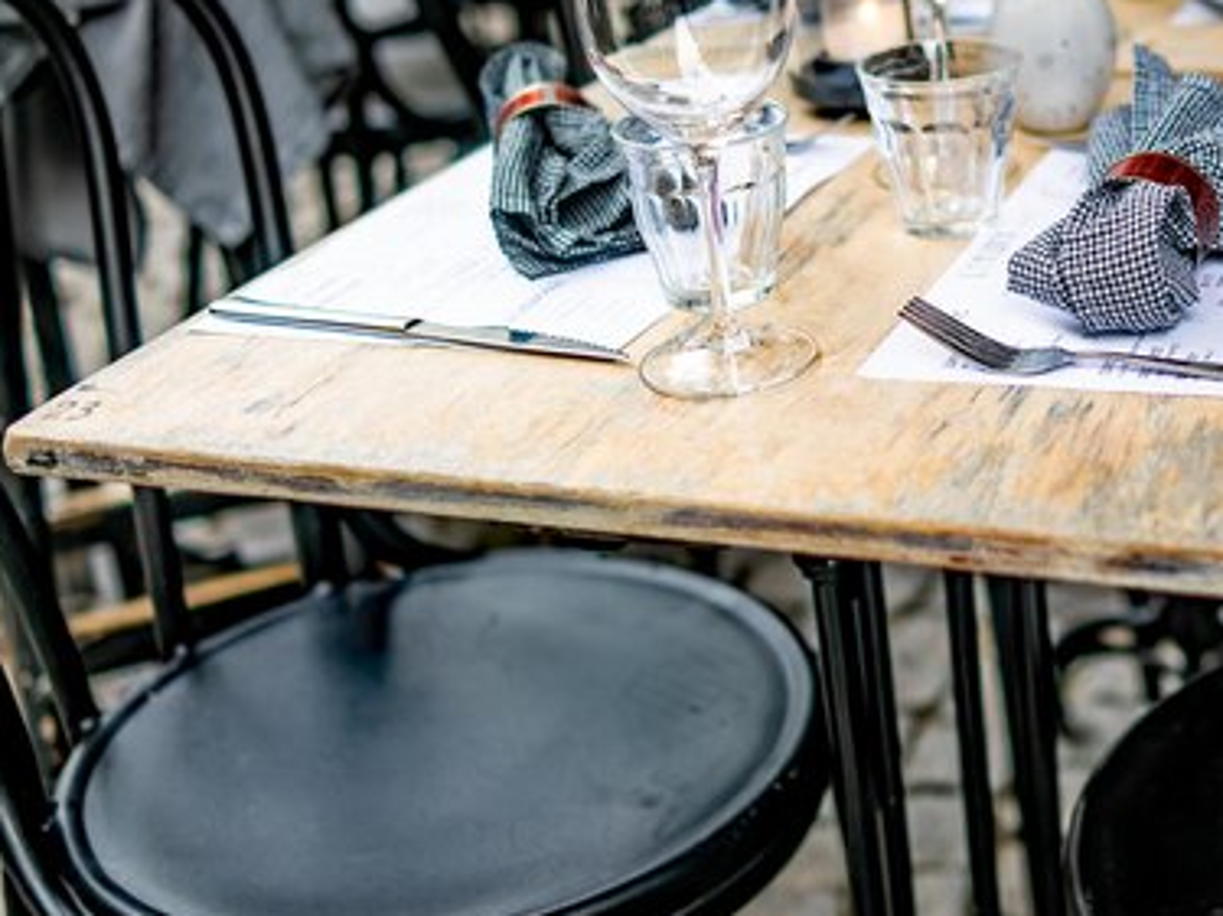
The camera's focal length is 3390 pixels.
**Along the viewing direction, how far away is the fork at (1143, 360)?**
4.5 feet

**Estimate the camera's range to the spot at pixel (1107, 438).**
4.3 feet

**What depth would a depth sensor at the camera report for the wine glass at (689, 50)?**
4.5 feet

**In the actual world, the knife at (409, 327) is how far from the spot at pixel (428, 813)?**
0.8 feet

